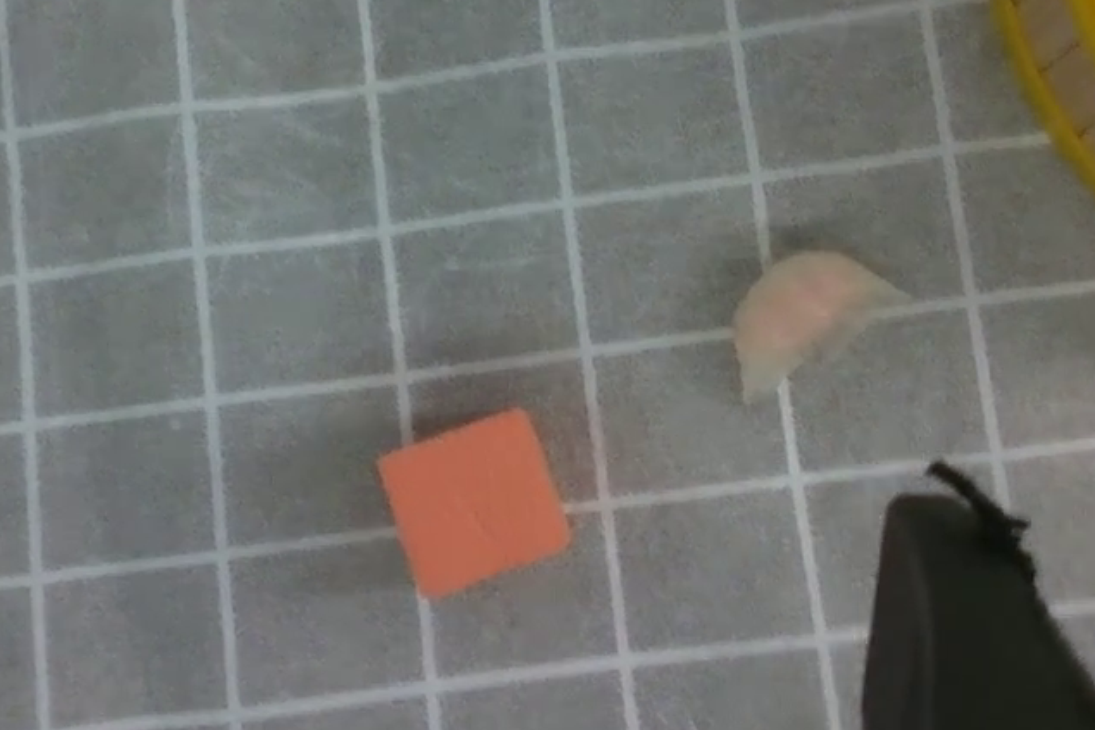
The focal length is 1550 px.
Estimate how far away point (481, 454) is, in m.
0.360
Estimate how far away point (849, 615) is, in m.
0.382
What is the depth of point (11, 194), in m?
0.414
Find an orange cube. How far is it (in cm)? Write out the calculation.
Pixel: (466, 480)
Edges: (398, 530), (550, 475)
Span in the image = sqrt((550 - 398)**2 + (530 - 475)**2) = 162 px
True span ~ 3.7 cm
Depth = focal length * true span / span in the image = 1550 * 3.7 / 162 = 35.4 cm
